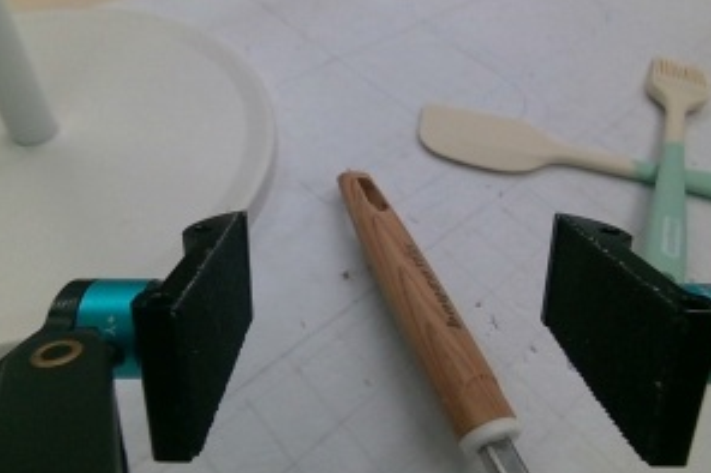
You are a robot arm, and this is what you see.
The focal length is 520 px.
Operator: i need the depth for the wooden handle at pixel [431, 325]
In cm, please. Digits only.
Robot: 17.0
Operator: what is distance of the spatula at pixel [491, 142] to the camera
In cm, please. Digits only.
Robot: 25.9
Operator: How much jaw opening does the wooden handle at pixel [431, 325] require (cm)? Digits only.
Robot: 1.8
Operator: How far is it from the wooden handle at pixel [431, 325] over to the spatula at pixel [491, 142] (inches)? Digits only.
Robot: 4.8
